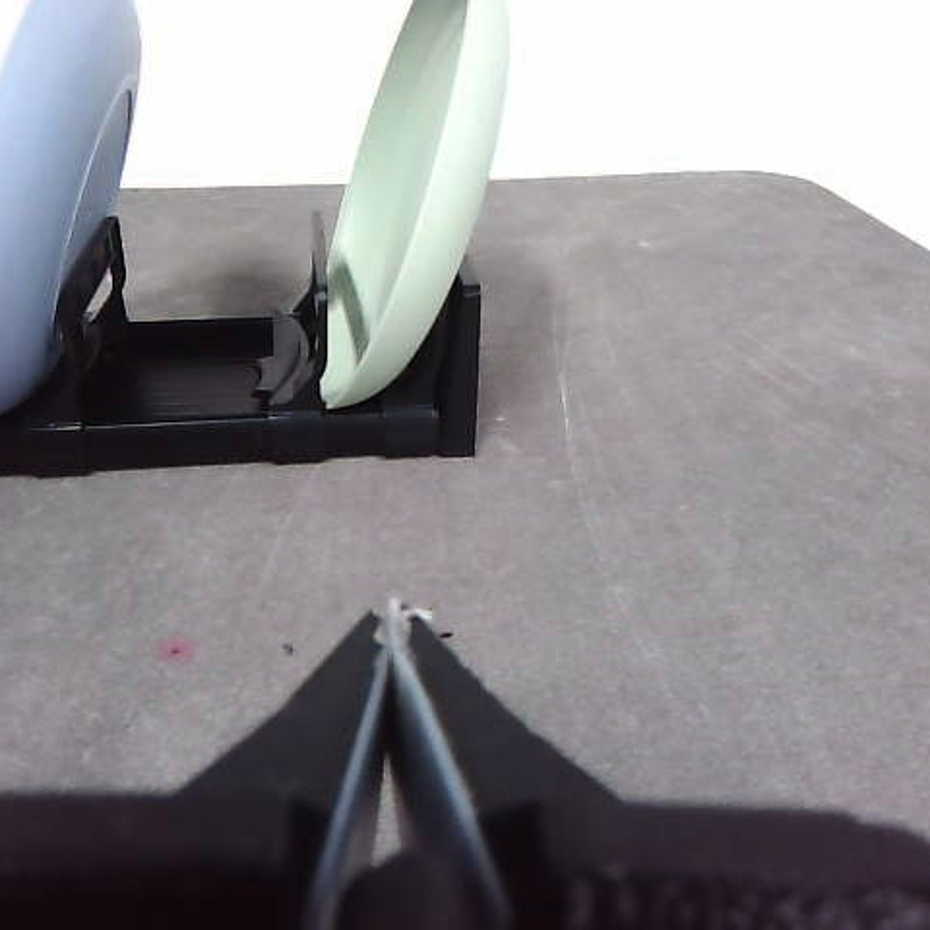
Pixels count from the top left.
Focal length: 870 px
The distance separating the rack seen at 117,407 from the fingertips is 0.312 meters.
